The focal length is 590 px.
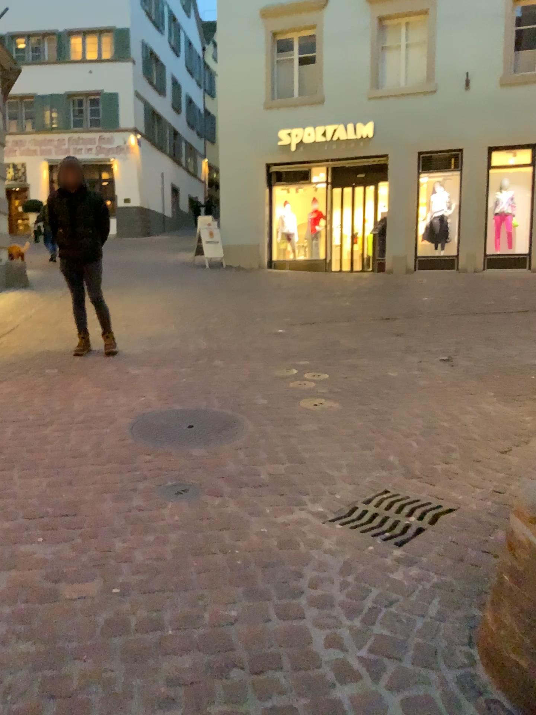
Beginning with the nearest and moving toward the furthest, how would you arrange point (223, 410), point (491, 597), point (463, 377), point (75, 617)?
1. point (491, 597)
2. point (75, 617)
3. point (223, 410)
4. point (463, 377)

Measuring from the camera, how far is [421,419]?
3.70 metres

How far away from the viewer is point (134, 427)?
3.51 metres

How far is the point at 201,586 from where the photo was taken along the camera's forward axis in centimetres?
196

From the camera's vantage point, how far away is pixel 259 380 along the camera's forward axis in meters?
4.53

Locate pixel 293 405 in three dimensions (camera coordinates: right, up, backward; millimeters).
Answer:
(175, -369, -3965)

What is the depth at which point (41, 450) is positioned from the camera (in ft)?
10.3

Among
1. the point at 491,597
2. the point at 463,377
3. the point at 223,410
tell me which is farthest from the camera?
the point at 463,377

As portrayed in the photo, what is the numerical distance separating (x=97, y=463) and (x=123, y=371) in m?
1.81

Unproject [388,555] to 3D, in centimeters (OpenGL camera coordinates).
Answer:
(44, -75, -217)

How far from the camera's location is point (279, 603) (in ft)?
6.15

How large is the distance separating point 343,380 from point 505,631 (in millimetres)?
3089

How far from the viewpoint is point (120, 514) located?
2475mm

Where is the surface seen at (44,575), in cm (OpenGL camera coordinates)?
(-75, -76, -201)

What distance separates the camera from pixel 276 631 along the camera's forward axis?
174 cm

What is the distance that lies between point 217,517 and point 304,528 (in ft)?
1.19

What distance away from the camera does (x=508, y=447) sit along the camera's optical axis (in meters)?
3.22

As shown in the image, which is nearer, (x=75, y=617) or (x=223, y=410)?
(x=75, y=617)

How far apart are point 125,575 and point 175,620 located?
317 millimetres

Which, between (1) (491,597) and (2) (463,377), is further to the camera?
(2) (463,377)

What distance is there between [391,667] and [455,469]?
152cm

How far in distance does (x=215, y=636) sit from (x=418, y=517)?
1.13 meters
